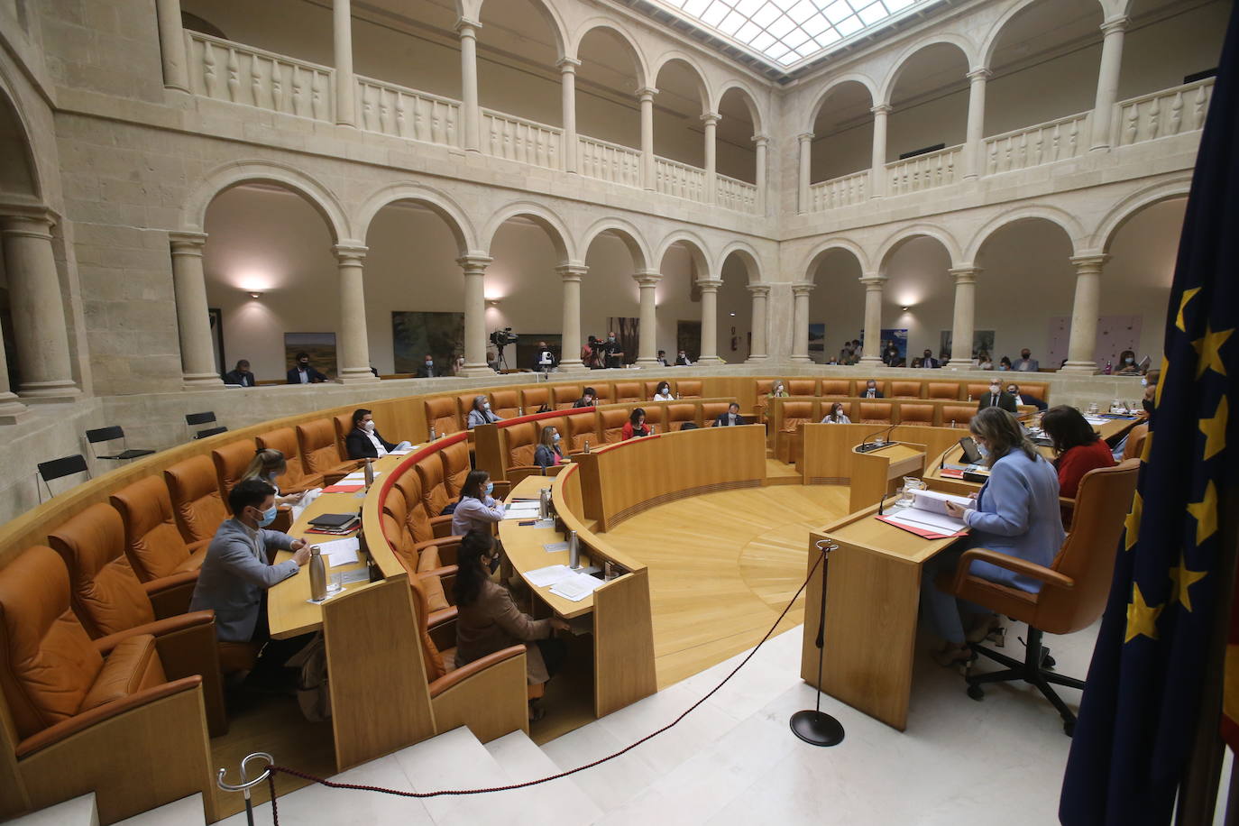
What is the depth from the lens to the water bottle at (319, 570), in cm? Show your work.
Opposite edges: (315, 546), (320, 602)
Actual span across the line of sight ≈ 28.0 cm
Span in pixels = √((320 - 315)² + (602 - 546)²) = 56 px
Focal length ≈ 550 px
Depth = focal length · actual span / span in pixels = 550 · 28.0 / 56 = 275.0 cm
